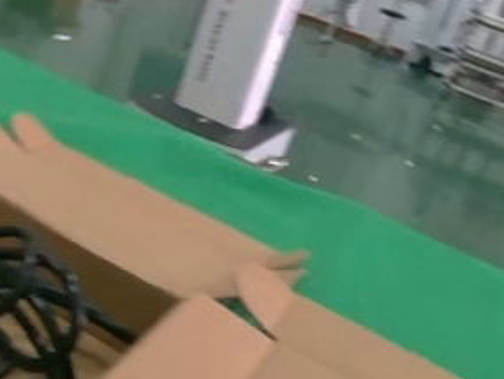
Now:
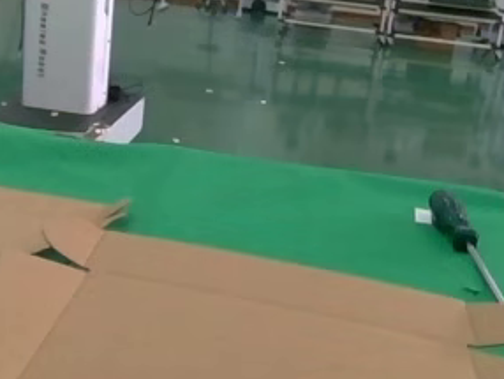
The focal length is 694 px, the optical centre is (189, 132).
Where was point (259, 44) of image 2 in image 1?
[414, 102]
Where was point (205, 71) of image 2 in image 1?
[355, 115]
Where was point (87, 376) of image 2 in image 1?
out of view
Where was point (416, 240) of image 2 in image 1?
out of view
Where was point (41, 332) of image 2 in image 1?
out of view
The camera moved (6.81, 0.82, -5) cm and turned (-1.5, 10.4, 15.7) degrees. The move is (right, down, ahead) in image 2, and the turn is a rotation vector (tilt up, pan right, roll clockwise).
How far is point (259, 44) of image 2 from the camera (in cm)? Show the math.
In image 1: (414, 102)
Lens distortion: small
With the camera's turn undone = (414, 102) rotated by (1.5, -10.4, -15.7) degrees = (265, 45)
Parallax in x = 265 − 259 = 6 px, too small to triangulate
Depth ≈ 557.4 cm
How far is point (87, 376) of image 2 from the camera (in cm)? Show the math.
In image 1: out of view, so can't triangulate
Depth ≈ 33.8 cm
